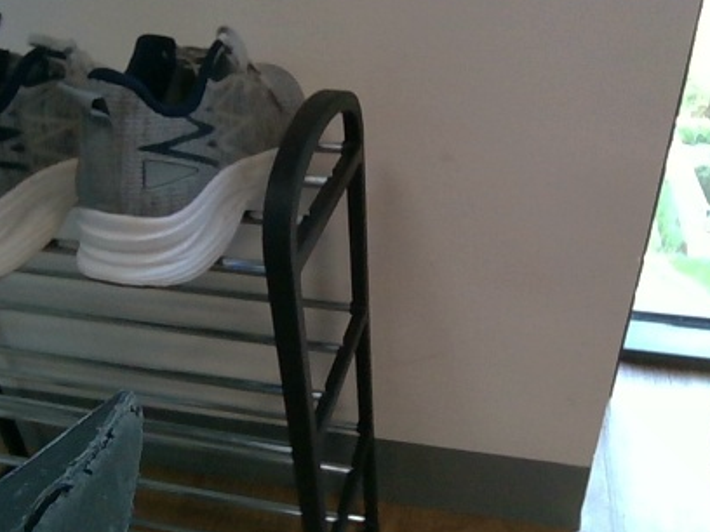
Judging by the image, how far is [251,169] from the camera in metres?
0.437

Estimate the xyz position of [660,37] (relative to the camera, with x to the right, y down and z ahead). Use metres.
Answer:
(0.231, -0.173, 0.514)

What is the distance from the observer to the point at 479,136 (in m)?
0.581

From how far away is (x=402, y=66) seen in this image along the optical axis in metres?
0.557

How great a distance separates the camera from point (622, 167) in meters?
0.576

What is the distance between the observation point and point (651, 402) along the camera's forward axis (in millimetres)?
1024

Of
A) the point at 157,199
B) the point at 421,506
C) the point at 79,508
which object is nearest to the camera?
the point at 79,508

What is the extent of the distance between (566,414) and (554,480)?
0.115 m

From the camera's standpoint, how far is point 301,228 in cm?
38.7

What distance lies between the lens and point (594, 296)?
65.2cm

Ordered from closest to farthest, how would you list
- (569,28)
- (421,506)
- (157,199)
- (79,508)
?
(79,508), (157,199), (569,28), (421,506)

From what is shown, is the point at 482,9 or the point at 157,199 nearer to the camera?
the point at 157,199

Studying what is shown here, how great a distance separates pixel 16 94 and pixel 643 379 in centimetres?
97.7

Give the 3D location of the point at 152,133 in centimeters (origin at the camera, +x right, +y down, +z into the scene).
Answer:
(-11.2, -7.4, 38.4)

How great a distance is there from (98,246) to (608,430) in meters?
0.808

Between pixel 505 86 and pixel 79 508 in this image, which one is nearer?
pixel 79 508

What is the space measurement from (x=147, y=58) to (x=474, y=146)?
0.936 feet

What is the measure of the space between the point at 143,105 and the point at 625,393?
897 mm

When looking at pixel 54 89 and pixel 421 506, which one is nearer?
pixel 54 89

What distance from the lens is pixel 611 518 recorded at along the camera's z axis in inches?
33.62

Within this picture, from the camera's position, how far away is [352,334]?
62.7 cm

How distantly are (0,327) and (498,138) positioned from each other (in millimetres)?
635

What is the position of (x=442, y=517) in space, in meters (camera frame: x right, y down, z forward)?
(0.110, 0.315, 0.866)
